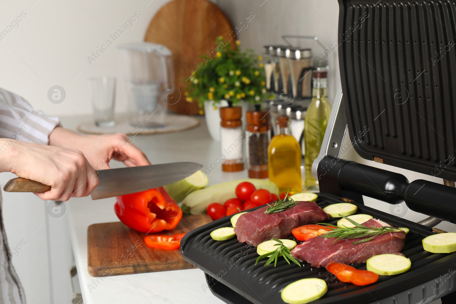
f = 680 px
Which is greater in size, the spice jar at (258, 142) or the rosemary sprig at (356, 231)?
The spice jar is bigger in reality.
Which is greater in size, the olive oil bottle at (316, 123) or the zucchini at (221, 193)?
The olive oil bottle is bigger in reality.
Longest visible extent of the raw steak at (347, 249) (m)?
That's around 0.15 meters.
